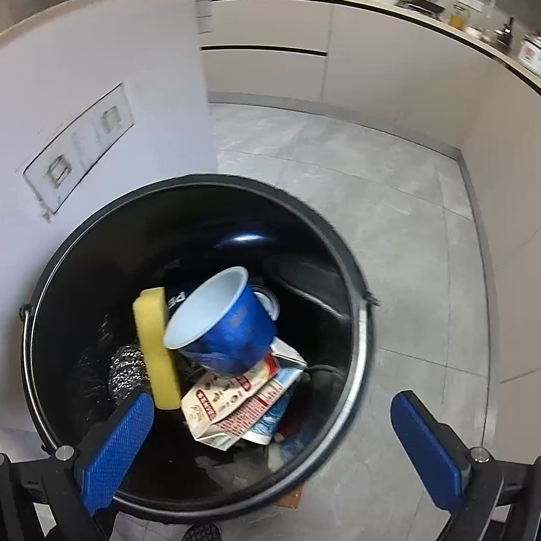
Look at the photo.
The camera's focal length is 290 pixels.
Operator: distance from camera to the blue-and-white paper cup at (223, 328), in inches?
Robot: 7.7
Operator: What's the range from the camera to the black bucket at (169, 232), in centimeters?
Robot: 25.0
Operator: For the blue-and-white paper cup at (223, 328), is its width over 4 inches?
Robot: No
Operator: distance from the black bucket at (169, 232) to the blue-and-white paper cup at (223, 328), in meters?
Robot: 0.120
